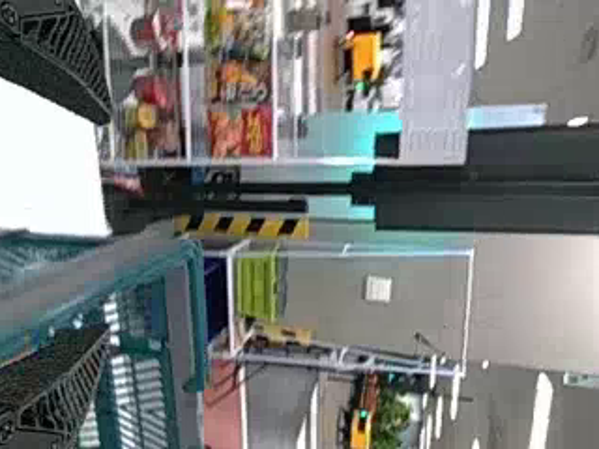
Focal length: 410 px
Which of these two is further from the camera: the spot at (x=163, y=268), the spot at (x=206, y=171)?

the spot at (x=206, y=171)

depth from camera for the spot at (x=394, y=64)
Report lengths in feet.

28 ft

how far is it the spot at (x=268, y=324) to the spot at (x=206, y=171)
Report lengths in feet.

3 ft

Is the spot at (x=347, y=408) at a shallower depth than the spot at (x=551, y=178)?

no

